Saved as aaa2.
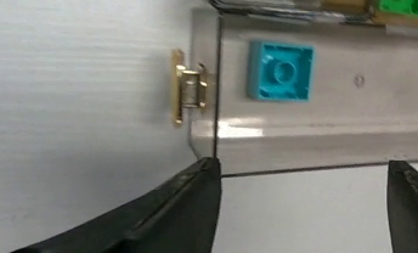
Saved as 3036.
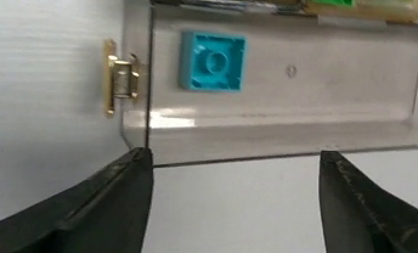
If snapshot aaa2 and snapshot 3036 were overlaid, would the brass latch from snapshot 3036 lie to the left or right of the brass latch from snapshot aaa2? Left
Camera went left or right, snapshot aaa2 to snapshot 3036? Right
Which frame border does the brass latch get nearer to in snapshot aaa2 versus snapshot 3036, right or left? Right
